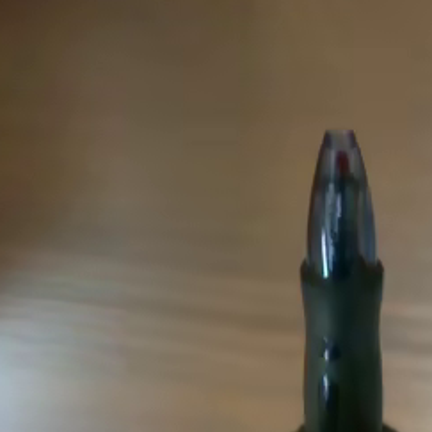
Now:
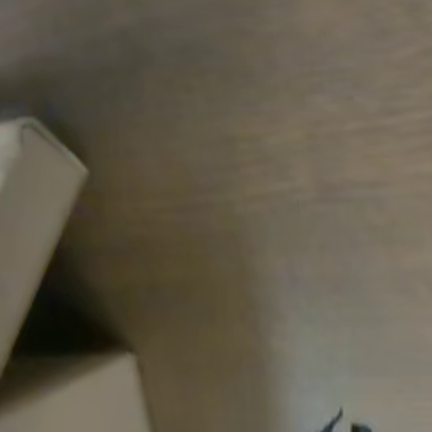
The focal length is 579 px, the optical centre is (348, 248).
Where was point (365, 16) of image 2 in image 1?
out of view
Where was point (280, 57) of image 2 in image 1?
out of view
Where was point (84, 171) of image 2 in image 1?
out of view
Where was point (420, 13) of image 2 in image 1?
out of view
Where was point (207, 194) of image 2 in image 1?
out of view
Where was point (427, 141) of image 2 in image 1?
out of view
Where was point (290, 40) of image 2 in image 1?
out of view
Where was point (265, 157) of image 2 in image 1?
out of view
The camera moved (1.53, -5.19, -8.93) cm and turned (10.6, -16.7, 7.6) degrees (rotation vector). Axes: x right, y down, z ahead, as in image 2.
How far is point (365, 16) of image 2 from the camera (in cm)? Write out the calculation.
Same point in image 1: out of view, so can't triangulate
Depth ≈ 25.4 cm
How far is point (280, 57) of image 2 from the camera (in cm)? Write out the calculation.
Same point in image 1: out of view, so can't triangulate
Depth ≈ 27.2 cm
